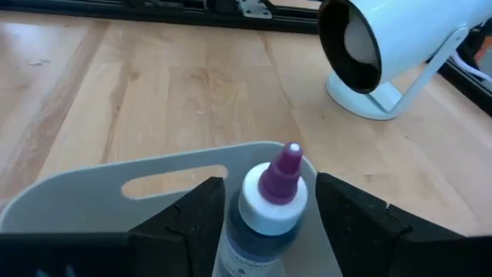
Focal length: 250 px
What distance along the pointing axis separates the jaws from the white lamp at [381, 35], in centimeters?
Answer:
13.4
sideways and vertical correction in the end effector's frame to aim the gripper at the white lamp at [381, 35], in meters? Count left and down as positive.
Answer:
(-0.104, -0.065)
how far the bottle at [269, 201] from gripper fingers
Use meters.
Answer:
0.019
